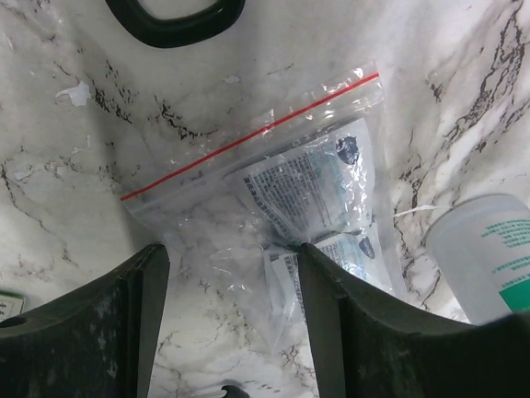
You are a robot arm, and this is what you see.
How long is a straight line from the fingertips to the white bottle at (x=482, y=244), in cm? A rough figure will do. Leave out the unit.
10

